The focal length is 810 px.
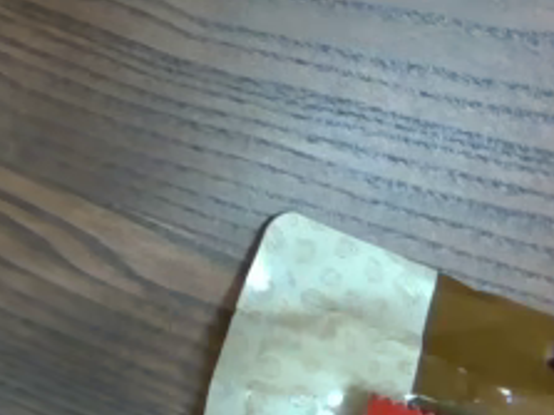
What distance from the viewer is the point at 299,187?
20.5 centimetres

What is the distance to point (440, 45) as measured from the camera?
0.682 ft

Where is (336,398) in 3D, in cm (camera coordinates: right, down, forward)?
(1.3, 4.4, 19.2)

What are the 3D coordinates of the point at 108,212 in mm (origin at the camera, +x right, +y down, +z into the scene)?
(-42, 1, 197)

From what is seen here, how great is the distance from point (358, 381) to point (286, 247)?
36mm

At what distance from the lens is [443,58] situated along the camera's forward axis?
0.208 meters

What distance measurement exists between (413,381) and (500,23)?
87 mm

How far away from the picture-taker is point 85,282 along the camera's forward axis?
19.7 centimetres

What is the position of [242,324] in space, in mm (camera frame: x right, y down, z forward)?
(-9, 29, 201)

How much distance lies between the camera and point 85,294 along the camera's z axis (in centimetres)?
19.7

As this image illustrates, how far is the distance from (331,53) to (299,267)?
0.052 m

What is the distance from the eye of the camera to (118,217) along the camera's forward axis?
19.7cm

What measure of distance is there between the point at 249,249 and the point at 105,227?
36 mm

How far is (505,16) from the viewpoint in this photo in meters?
0.210

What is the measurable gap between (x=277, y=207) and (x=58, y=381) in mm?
70

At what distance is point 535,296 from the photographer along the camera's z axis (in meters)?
0.216

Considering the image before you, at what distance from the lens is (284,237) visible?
0.203 metres

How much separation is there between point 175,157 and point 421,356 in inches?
2.95
